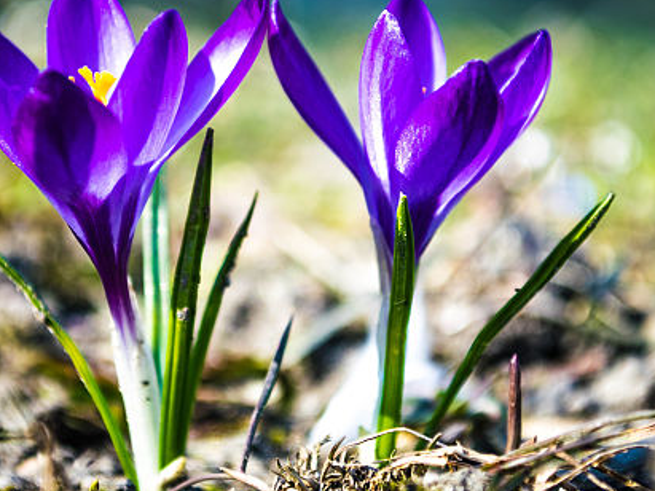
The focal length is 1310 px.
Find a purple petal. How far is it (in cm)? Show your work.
Position in the image: (517, 101)
Endpoints: (432, 230), (545, 31)
Span in pixels = sqrt((545 - 432)^2 + (230 - 31)^2) = 229 px
True span: about 3.7 cm
Distance = focal length * true span / span in pixels = 1310 * 3.7 / 229 = 21.2 cm
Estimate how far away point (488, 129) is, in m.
0.203
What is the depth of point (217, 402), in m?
0.282
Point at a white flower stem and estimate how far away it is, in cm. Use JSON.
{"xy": [141, 407], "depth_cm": 21.6}
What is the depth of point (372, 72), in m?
0.208
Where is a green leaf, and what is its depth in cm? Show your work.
Position in the image: (185, 314)
Endpoints: (166, 464), (207, 129)
Span in pixels = sqrt((207 - 166)^2 + (464 - 129)^2) = 337 px
True span: about 5.7 cm
Distance = focal length * true span / span in pixels = 1310 * 5.7 / 337 = 22.2 cm
